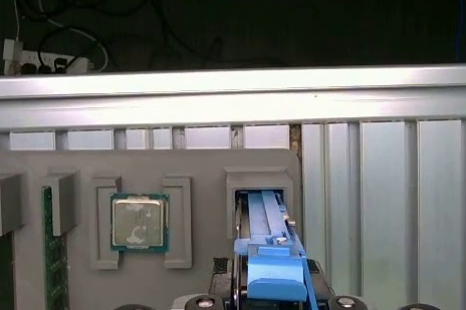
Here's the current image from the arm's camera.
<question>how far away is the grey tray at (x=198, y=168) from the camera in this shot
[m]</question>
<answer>0.263 m.</answer>
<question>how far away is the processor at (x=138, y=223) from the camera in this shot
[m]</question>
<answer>0.252 m.</answer>
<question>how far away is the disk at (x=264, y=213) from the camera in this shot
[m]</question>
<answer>0.194 m.</answer>
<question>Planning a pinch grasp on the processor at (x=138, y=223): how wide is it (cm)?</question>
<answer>3.6 cm.</answer>
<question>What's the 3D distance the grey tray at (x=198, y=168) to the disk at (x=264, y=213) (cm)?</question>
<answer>8.1 cm.</answer>
